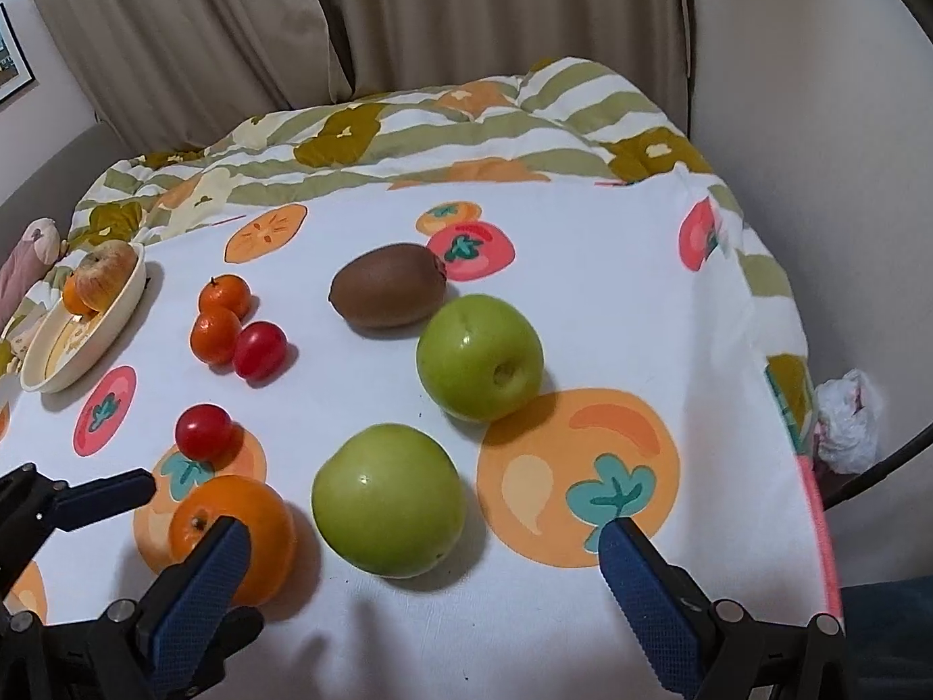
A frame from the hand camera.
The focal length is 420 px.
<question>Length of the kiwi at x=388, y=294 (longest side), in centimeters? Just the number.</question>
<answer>6.6</answer>
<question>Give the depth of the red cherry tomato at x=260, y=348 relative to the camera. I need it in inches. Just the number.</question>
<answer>8.7</answer>
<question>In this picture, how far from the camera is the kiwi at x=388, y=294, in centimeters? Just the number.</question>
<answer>20.8</answer>
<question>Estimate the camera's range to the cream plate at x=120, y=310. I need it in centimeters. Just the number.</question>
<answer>29.2</answer>
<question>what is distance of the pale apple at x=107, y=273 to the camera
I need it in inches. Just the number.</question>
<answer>11.4</answer>
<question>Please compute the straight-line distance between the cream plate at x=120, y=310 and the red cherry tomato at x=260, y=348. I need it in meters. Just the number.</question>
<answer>0.198</answer>
